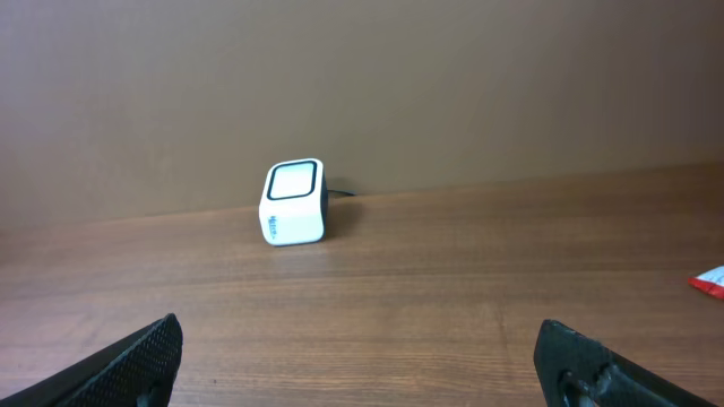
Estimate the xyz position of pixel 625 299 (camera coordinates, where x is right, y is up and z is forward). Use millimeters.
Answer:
(243, -89, 332)

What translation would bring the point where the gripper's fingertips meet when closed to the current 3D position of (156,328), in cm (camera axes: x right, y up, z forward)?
(-4.6, 0.6, -1.1)

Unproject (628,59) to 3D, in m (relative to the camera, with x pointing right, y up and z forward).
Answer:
(0.371, 0.197, 0.499)

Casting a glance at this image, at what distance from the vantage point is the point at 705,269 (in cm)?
34.9

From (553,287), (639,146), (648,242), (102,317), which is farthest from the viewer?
(639,146)

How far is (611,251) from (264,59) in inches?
20.73

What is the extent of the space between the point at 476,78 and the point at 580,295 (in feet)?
1.091

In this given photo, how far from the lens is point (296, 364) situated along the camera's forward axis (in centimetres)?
32.7

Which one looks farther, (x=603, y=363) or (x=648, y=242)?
(x=648, y=242)

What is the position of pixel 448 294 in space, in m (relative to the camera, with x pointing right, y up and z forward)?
(0.092, -0.095, 0.377)

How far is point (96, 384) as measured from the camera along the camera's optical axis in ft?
0.213

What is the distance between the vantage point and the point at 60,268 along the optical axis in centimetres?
57.2

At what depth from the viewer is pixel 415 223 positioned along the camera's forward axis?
51.9 cm

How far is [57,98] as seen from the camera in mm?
632

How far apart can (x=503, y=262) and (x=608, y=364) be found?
1.179 feet

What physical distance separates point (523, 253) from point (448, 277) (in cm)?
9.4

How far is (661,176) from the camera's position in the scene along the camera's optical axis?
52.4cm

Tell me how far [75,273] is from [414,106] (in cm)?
57.7

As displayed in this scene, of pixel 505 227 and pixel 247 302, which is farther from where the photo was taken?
pixel 505 227

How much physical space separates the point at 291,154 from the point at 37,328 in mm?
405

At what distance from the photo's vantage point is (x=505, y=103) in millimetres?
547

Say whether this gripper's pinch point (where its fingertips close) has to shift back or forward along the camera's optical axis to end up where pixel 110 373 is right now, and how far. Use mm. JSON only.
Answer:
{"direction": "back", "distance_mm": 27}

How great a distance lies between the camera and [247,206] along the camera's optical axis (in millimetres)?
675

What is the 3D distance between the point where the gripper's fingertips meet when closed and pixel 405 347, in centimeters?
25.1

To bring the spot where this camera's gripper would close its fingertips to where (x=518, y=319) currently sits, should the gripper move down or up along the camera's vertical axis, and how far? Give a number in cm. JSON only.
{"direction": "down", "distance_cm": 7.2}

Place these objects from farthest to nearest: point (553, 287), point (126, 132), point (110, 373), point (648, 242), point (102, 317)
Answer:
point (126, 132), point (102, 317), point (648, 242), point (553, 287), point (110, 373)

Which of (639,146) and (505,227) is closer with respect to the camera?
(505,227)
